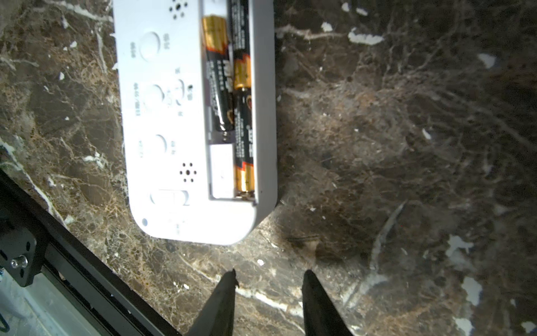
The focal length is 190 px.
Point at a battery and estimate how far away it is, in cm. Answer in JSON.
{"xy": [215, 25], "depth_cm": 7.9}
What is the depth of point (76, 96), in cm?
17.3
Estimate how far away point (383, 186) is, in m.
0.11
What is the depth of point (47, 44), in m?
0.18
